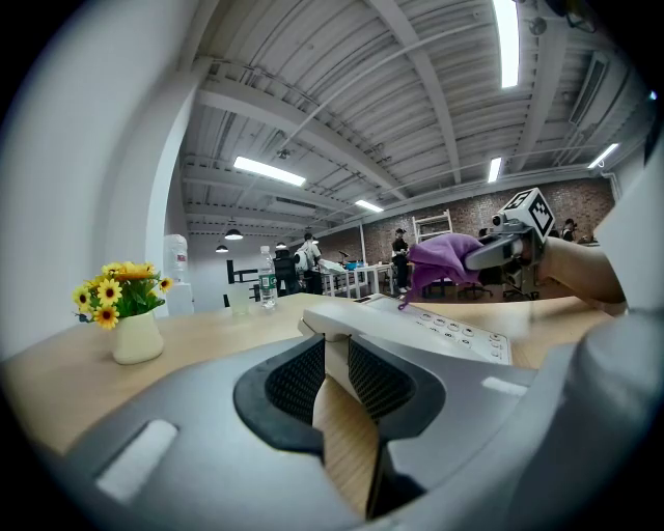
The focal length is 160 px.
Tell me how far it is between the spot at pixel (308, 271) and the spot at pixel (333, 385). (Unit: centimeters) Just the number. 247
Depth order question: does the spot at pixel (308, 271) come after the spot at pixel (397, 258) going away from the camera? Nope.
What's the camera's distance to the spot at pixel (333, 385), in centimeters? Just the number. 16
